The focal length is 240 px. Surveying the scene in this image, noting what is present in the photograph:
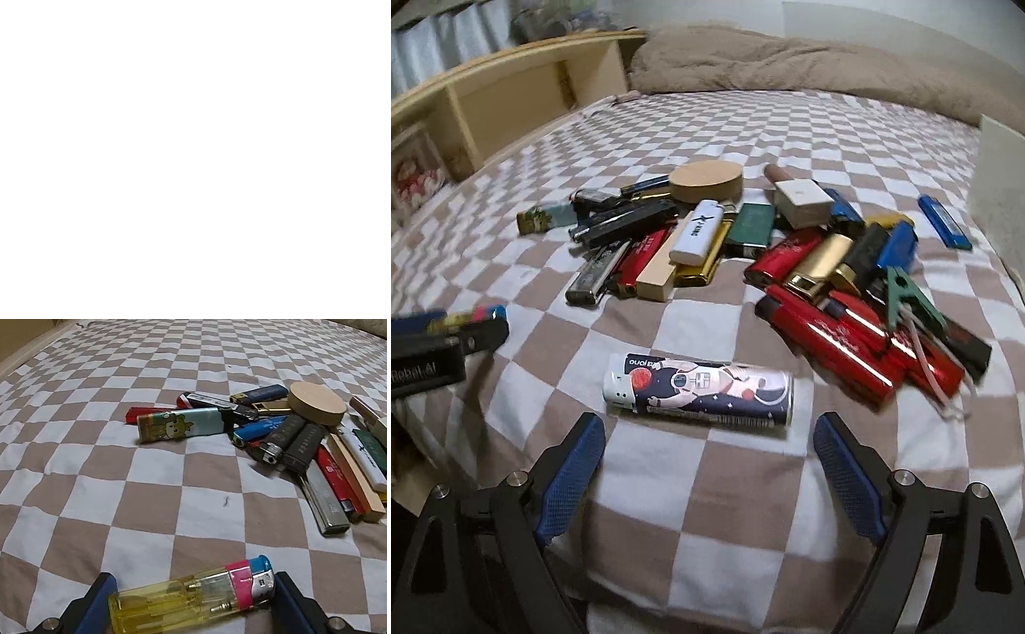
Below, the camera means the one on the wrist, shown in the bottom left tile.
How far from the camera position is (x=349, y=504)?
0.456 ft

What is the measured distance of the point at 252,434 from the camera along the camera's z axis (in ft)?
0.629

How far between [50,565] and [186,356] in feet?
1.177

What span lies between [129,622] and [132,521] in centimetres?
6.1

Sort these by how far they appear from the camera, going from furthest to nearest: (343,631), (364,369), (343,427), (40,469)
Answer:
(364,369)
(343,427)
(40,469)
(343,631)

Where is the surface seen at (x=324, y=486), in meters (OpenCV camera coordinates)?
(0.093, 0.004, 0.150)

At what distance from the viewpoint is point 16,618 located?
8.8 centimetres

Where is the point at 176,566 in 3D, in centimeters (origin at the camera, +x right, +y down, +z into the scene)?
(-0.9, 4.6, 11.6)

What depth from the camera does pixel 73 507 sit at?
14.2 cm

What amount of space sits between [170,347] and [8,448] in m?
0.328

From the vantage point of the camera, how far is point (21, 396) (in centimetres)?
28.6

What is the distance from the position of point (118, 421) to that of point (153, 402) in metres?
0.046

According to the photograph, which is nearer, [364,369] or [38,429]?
[38,429]

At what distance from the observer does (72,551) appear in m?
0.119

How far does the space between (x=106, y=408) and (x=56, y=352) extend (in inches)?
15.54

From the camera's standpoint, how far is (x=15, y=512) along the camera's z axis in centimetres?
13.7

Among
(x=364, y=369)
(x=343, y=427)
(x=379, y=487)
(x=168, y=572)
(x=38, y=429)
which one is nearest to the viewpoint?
(x=168, y=572)

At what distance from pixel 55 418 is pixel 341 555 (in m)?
0.293

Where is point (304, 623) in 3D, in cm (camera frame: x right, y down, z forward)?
(4.1, 5.2, 6.6)

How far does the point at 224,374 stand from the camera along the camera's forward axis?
0.305 meters

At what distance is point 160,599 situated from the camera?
95mm

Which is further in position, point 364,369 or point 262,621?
point 364,369

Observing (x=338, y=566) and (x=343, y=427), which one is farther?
(x=343, y=427)
